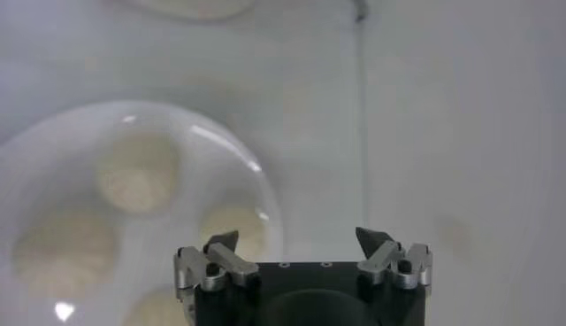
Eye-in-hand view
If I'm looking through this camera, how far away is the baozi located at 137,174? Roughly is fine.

approximately 32 centimetres

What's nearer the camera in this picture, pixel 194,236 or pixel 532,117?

pixel 532,117

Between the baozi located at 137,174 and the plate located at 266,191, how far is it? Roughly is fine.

approximately 15 centimetres

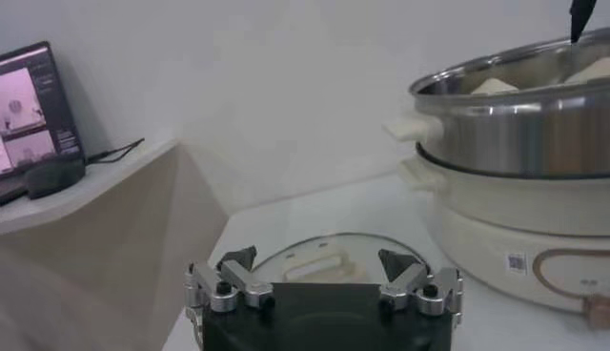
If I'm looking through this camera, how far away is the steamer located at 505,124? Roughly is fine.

approximately 25 centimetres

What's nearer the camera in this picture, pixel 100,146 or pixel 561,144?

pixel 561,144

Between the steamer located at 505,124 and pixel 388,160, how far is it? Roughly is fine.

approximately 44 centimetres

